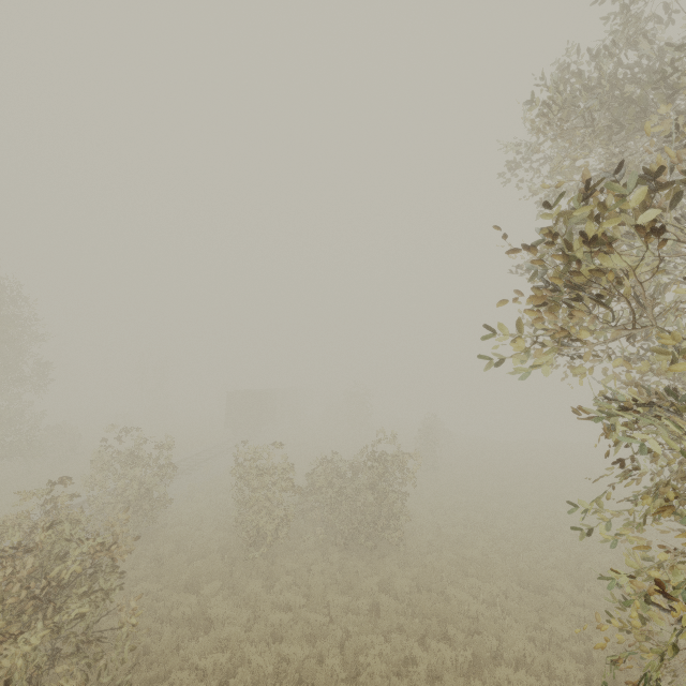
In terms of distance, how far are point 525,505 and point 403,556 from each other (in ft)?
33.5

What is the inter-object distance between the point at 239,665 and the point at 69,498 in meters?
5.74

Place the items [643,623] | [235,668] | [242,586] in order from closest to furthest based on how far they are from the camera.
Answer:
[643,623]
[235,668]
[242,586]

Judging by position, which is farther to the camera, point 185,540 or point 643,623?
point 185,540

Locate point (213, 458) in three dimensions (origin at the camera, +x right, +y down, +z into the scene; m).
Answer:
(-9.96, 8.88, 26.44)

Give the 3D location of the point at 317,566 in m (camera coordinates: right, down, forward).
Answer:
(-0.87, 7.72, 11.84)

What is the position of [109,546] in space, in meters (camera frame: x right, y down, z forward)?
(-4.92, 4.29, 7.24)

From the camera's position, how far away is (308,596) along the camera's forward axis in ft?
35.1

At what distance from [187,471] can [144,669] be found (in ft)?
51.5

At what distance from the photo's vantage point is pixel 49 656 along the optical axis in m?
6.29

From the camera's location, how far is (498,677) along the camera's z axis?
25.7 feet

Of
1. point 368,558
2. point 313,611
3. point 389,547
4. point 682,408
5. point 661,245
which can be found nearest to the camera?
point 661,245

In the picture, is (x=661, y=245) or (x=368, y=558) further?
(x=368, y=558)

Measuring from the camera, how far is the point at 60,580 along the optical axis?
651 cm

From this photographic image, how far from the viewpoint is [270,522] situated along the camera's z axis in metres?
12.5

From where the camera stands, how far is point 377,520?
1319cm

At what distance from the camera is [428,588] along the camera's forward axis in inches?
445

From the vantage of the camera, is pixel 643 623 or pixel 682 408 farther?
pixel 643 623

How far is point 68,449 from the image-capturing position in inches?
979

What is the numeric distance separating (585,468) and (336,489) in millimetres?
26149

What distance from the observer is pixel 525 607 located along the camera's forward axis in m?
10.4

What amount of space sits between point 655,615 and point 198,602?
434 inches

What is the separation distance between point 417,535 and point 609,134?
50.8 feet
